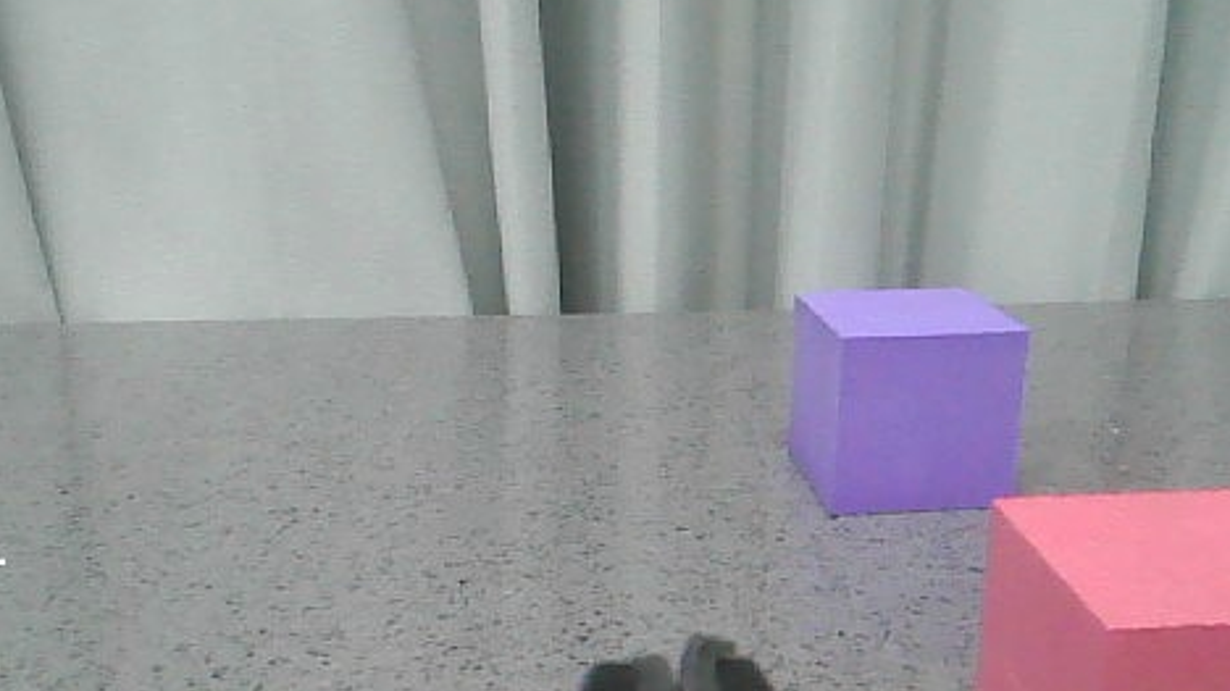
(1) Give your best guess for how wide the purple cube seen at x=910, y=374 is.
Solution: 0.076 meters
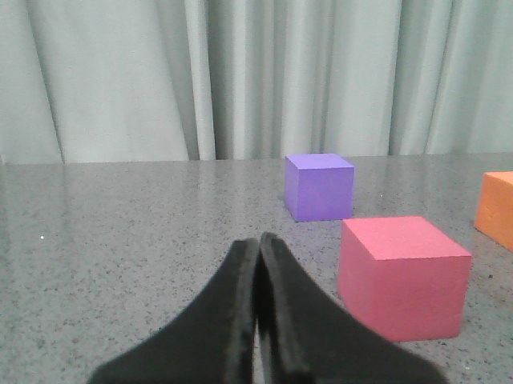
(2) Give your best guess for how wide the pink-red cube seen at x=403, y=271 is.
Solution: 0.085 meters
